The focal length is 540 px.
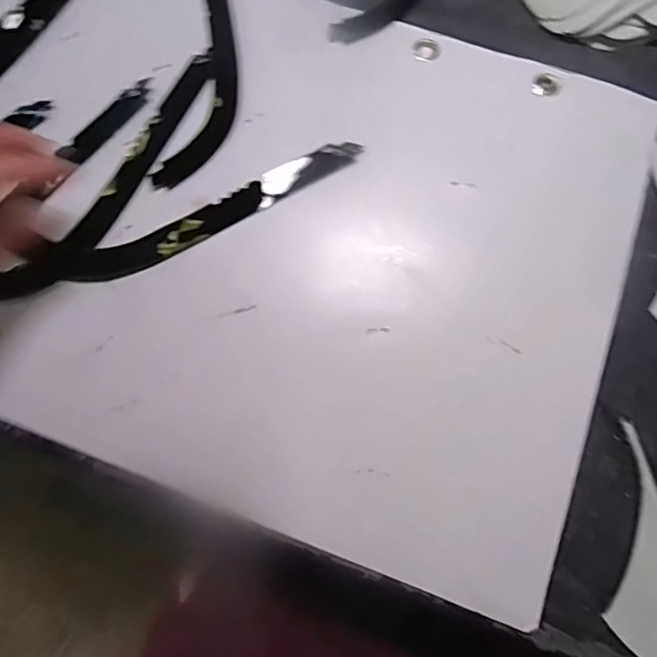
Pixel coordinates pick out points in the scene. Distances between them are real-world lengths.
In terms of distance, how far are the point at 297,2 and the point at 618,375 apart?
0.30m

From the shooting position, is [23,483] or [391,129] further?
[23,483]

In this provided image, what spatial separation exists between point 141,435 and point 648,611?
27.6cm

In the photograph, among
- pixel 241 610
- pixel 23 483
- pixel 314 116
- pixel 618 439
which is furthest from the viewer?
pixel 23 483

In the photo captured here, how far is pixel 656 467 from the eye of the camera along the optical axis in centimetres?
29.8

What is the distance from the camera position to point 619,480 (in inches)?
11.62

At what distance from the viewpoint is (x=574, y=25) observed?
1.101 ft

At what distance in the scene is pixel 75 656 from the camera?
1.04 metres

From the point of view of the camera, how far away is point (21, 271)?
321 millimetres

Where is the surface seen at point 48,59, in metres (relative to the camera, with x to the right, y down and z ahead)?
(-0.179, -0.172, 0.328)

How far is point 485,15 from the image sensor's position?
346 millimetres

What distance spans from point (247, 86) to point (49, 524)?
996 mm

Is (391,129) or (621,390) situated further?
(391,129)

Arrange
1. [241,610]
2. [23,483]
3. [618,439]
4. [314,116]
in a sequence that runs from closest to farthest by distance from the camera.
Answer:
1. [618,439]
2. [314,116]
3. [241,610]
4. [23,483]

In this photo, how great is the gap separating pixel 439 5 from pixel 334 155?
134 mm

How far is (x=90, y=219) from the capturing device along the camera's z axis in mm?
316

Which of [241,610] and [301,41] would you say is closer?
[301,41]

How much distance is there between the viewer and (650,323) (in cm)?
30.8

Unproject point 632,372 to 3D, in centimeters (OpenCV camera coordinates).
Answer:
(16.7, 2.2, 30.4)

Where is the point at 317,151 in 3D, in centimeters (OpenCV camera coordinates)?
(-0.7, -11.1, 32.7)

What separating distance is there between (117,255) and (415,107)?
0.677 ft

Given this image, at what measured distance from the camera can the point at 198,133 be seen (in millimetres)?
328

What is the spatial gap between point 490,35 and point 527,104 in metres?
0.06
